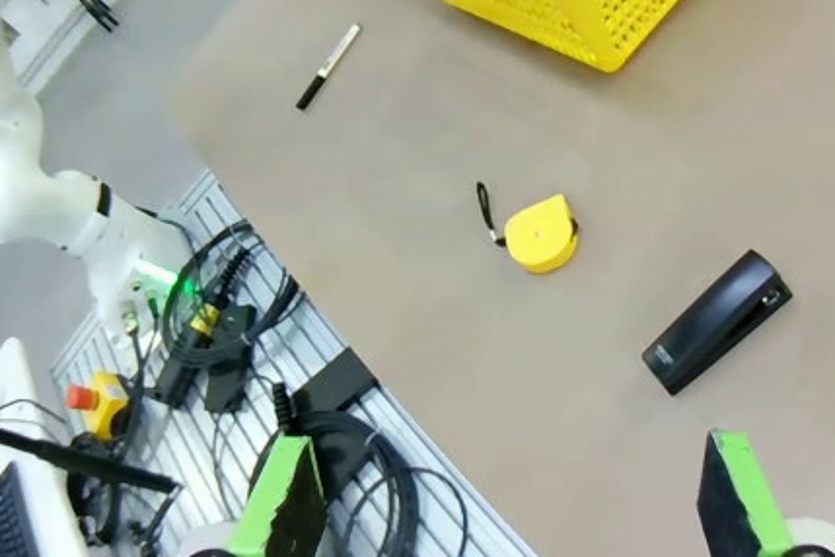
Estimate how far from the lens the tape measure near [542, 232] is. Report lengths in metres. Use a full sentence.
Relative to the camera, the tape measure near [542, 232] sits at a depth of 0.595 m.

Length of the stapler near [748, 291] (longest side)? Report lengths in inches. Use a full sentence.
The longest side of the stapler near [748, 291] is approximately 4.4 in.

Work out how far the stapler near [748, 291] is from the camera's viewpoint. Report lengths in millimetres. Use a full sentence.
The distance from the camera to the stapler near [748, 291] is 468 mm.

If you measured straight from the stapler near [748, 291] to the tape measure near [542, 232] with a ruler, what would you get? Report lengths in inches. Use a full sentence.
Taking depth into account, the stapler near [748, 291] and the tape measure near [542, 232] are 7.5 in apart.

